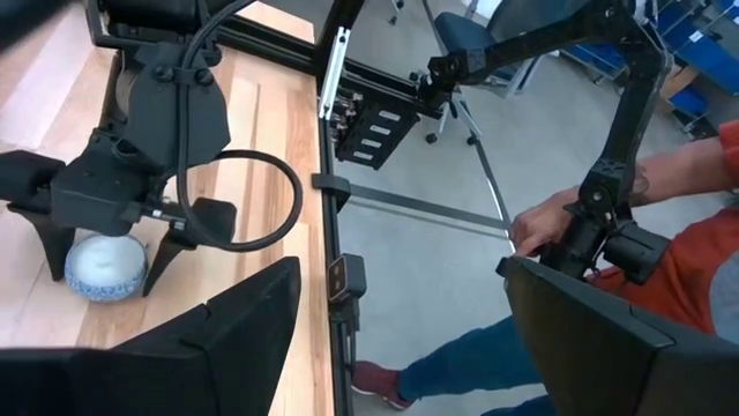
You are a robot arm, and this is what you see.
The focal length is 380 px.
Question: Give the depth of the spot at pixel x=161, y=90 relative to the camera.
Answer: 0.244 m

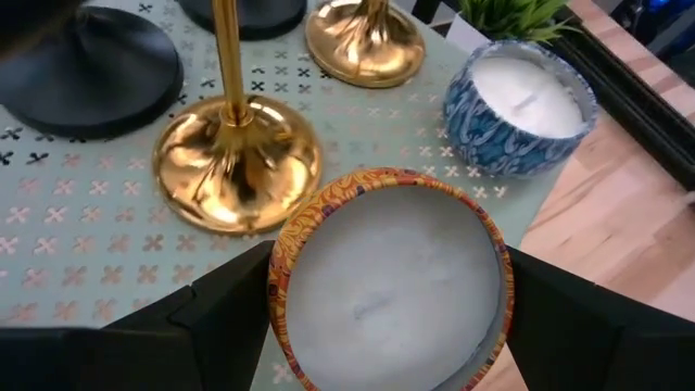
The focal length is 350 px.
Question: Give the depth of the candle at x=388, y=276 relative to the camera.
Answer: 0.089 m

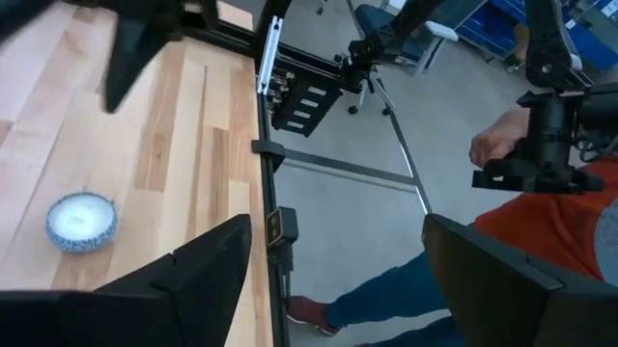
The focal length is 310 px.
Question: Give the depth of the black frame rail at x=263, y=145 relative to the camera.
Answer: 0.571 m

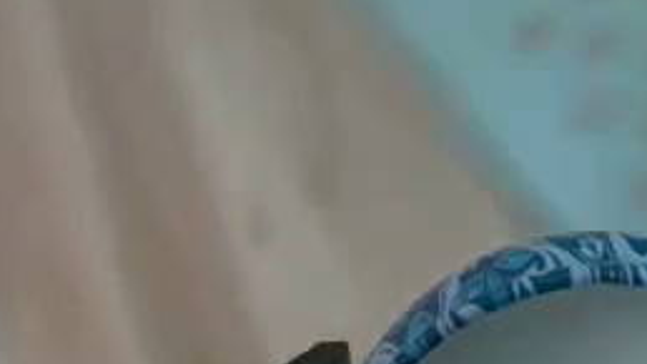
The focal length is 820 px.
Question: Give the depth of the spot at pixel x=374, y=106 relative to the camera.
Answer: 0.290 m

